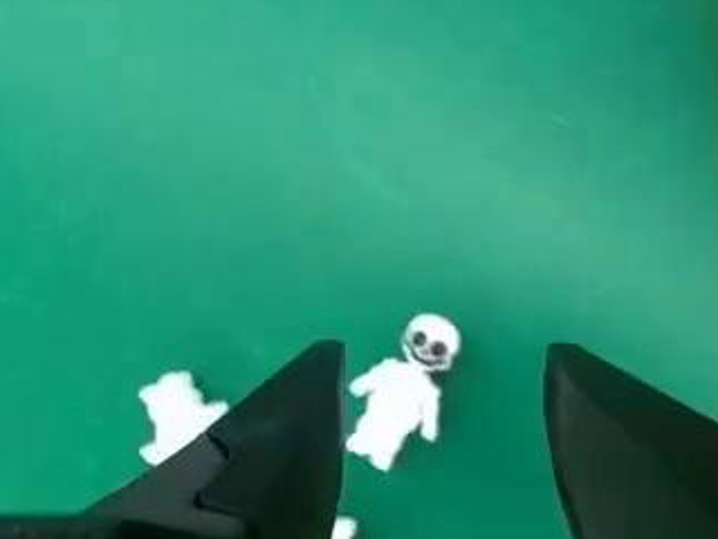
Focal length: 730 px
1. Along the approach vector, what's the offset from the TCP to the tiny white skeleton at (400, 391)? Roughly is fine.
roughly 4 centimetres
